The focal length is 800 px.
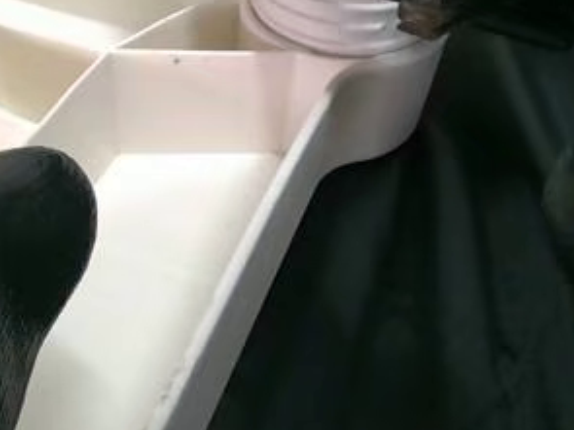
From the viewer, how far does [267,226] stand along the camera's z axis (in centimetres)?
14.6

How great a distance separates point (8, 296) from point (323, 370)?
96 millimetres

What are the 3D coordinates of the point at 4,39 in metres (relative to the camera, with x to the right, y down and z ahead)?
(-0.066, -0.041, 0.181)

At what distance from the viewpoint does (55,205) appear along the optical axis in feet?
0.288

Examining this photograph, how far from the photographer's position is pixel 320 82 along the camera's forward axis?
0.577ft

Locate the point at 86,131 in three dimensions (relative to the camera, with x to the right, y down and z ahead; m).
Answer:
(-0.043, -0.018, 0.169)

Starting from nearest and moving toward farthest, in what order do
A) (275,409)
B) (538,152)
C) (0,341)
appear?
1. (0,341)
2. (275,409)
3. (538,152)

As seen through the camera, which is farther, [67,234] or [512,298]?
[512,298]

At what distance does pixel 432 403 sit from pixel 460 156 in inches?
2.93

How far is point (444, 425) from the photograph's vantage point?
0.510 feet

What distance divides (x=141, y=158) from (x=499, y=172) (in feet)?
0.299

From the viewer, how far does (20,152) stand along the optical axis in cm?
9.0

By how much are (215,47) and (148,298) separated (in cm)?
6.7

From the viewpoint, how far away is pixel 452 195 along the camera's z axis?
0.653 ft

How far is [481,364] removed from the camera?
16.5 centimetres

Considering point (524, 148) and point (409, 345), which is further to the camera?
point (524, 148)

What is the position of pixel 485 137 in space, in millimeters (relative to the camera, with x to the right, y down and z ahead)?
(54, -21, 216)

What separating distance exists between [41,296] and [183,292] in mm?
76

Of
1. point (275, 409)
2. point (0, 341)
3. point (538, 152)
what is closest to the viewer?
point (0, 341)

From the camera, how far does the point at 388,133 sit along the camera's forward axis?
0.647ft

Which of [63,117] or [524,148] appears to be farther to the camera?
[524,148]

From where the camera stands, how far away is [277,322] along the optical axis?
0.555ft

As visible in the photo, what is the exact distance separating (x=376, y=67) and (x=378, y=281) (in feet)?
0.156
